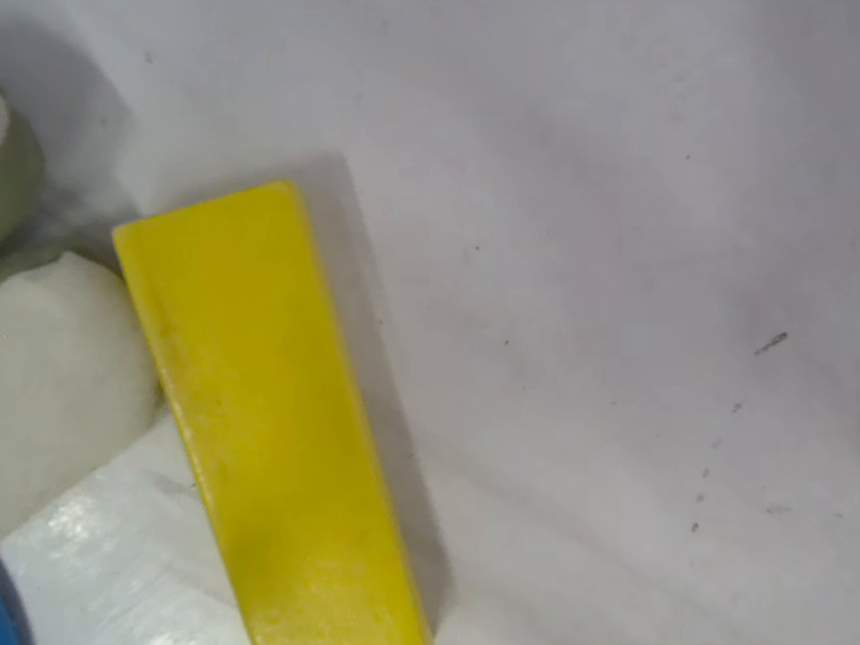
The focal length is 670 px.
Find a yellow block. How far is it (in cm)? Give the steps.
Location: (218, 261)
Endpoints: (198, 483), (369, 433)
Apparent size = sqrt((369 - 198)**2 + (483 - 433)**2) = 178 px
Actual size ~ 3.0 cm
Depth = focal length * actual size / apparent size = 670 * 3.0 / 178 = 11.3 cm
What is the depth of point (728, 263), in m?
0.139
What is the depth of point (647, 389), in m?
0.140
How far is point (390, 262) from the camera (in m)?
0.131
